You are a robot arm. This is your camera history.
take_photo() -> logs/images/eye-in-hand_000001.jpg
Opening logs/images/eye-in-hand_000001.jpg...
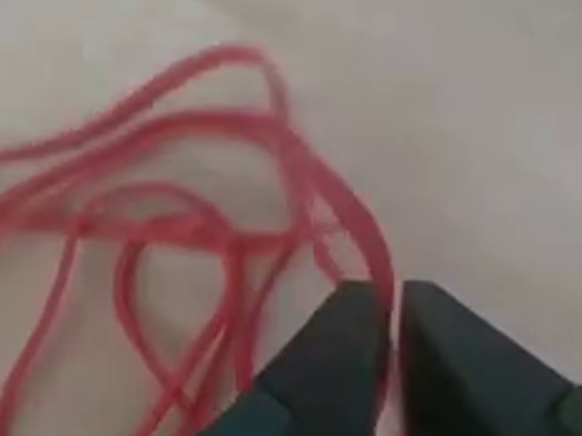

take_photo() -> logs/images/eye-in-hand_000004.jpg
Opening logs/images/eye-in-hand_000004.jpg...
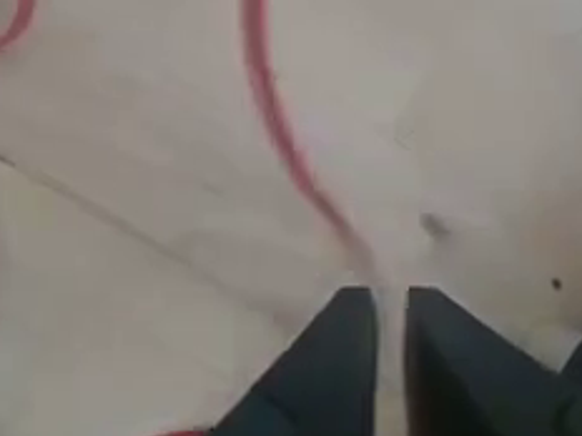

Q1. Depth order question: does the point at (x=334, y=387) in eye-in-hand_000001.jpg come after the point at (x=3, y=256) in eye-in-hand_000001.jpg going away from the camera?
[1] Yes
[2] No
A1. 2

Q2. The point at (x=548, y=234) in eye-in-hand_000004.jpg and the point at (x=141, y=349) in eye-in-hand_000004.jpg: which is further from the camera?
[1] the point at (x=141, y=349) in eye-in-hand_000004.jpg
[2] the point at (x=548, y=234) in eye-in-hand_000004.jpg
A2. 2

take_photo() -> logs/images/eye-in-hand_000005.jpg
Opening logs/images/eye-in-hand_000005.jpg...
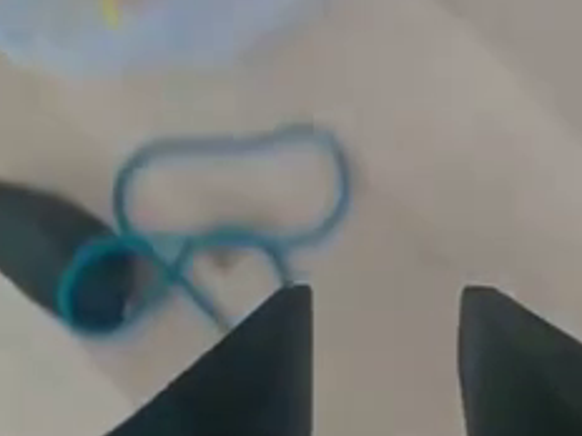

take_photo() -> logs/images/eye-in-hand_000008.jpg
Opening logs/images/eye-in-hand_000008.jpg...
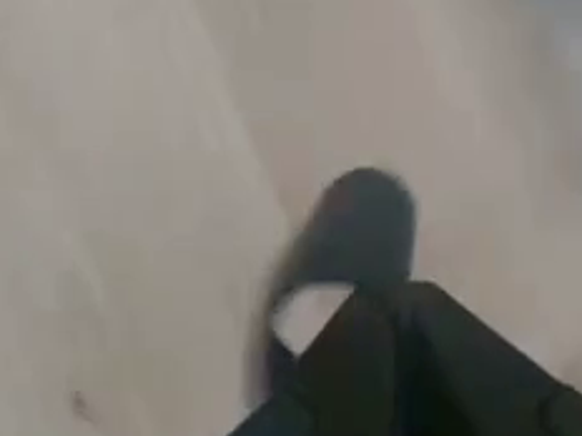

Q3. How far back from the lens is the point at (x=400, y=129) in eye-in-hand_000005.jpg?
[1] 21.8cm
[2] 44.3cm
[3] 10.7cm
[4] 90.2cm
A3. 1

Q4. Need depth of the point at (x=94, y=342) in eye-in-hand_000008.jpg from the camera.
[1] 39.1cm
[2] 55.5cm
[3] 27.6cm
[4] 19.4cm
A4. 4

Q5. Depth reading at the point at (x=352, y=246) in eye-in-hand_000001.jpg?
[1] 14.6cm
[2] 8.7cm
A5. 1

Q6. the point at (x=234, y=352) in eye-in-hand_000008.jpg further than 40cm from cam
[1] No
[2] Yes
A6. 1

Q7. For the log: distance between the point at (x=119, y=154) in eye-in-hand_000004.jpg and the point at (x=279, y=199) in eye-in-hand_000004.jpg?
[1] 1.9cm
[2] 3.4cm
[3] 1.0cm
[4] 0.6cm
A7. 2

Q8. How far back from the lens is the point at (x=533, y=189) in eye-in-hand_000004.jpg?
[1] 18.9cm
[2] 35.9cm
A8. 1

